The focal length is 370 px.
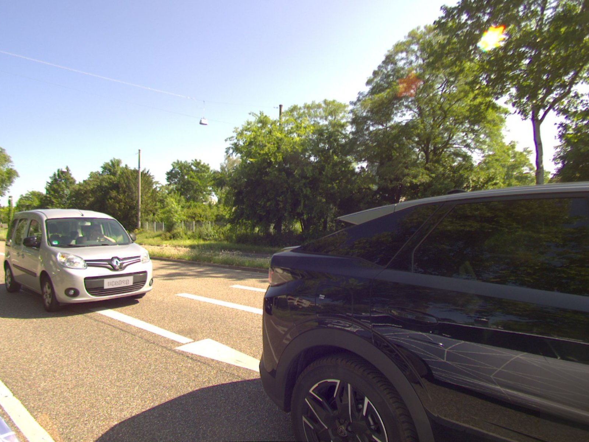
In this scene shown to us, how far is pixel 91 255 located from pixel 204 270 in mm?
5818

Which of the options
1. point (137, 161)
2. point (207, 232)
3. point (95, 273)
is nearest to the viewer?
point (95, 273)

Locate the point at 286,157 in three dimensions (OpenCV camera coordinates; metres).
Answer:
(-0.51, -3.93, 23.53)

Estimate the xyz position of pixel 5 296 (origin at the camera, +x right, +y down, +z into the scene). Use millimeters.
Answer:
(-6024, 1526, 7242)

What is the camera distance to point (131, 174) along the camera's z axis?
49.2 m

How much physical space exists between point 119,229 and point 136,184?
44759 mm

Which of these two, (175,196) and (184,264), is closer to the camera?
(184,264)

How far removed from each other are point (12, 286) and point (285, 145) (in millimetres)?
16025

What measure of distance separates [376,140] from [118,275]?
579 inches

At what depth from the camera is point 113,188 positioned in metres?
50.5

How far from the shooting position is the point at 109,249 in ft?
20.9

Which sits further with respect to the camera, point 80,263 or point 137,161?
point 137,161

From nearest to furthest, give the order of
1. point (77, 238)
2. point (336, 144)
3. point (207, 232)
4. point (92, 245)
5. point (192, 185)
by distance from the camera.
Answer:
1. point (92, 245)
2. point (77, 238)
3. point (336, 144)
4. point (207, 232)
5. point (192, 185)

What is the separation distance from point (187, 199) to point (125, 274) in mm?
54943

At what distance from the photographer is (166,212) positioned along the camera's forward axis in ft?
134

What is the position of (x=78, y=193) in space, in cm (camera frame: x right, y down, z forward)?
(-3430, -415, 5595)

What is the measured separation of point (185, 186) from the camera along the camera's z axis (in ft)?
195

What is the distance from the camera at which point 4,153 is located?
7502 centimetres

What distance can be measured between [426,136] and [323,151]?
5912 mm

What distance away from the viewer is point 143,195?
4927 cm

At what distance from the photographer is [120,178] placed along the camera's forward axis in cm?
5113

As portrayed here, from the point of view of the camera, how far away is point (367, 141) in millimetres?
18916
